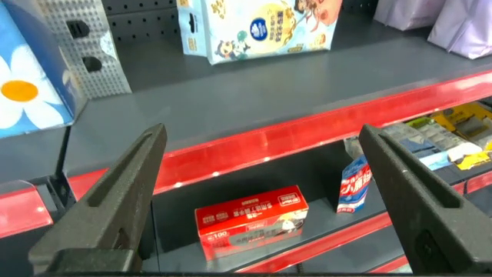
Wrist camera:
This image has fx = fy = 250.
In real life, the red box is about 9.4 inches long.
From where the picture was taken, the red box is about 20.4 inches away.
